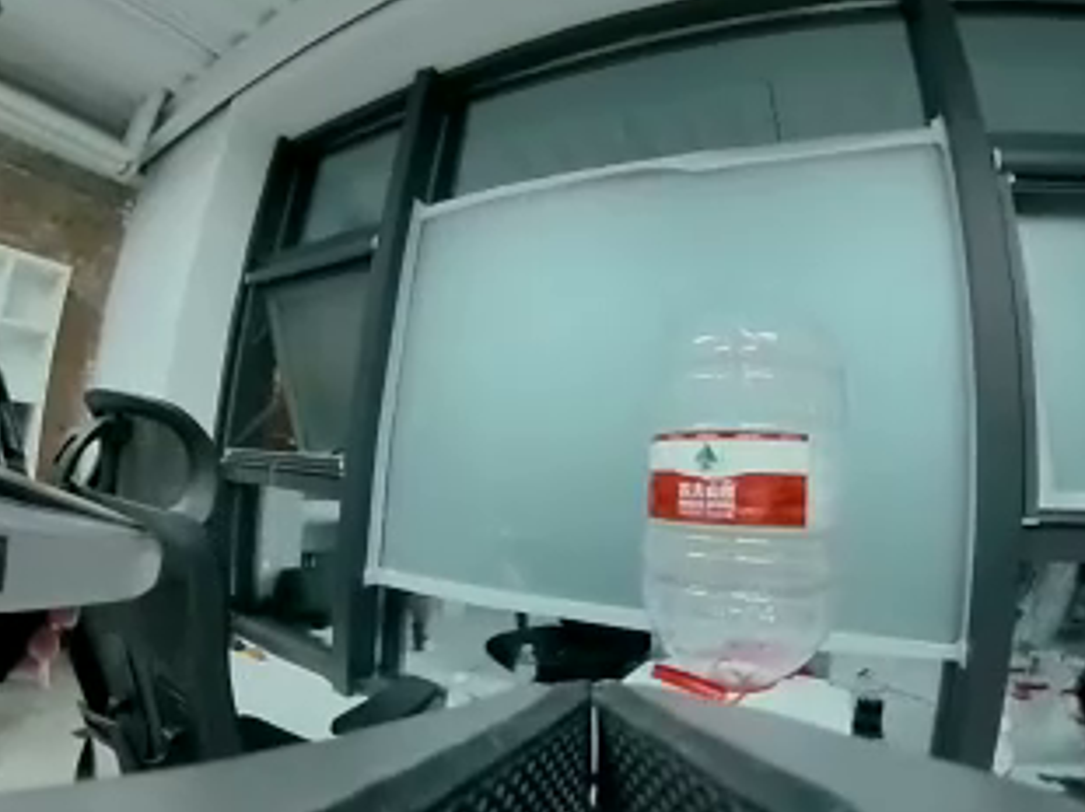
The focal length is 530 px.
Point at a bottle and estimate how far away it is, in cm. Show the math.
Position in the image: (740, 495)
Edge pixels: (650, 505), (835, 515)
Span in the image = √((835 - 650)² + (515 - 505)²) = 185 px
Real span ≈ 20.2 cm
Distance = focal length × real span / span in the image = 530 × 20.2 / 185 = 57.9 cm
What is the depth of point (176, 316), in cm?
169.6
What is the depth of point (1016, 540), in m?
0.850
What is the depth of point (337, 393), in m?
1.757
